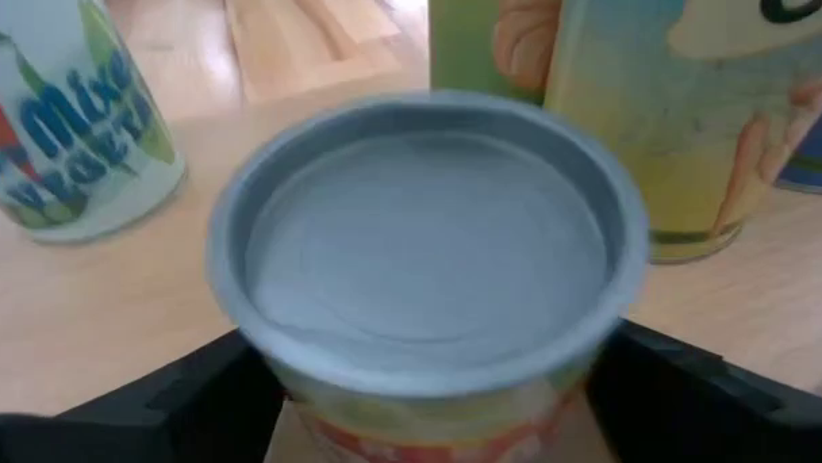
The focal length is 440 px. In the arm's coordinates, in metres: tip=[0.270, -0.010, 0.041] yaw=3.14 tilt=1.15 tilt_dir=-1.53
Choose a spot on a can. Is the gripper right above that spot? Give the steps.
Can: at (75, 161)
Spot straight below the gripper: (441, 321)
Error right in the picture ≈ -0.108 m
Error up in the picture ≈ 0.049 m
Picture right, in the arm's axes = (cos(yaw), sin(yaw)) = (cos(3.14), sin(3.14)) = (-1.000, 0.002)
Picture up, in the arm's axes = (-sin(yaw), cos(yaw)) = (-0.002, -1.000)
Move = error right × picture right + error up × picture up = -0.108 × (-1.000, 0.002) + 0.049 × (-0.002, -1.000) = (0.108, -0.049) m
New position = tip + move = (0.270, -0.010) + (0.108, -0.049) = (0.378, -0.059) m
Distance to move = √(0.108² + (-0.049)²) = 0.119 m
Lined up (within 0.02 m)? 0.119 ≥ 0.02, so no
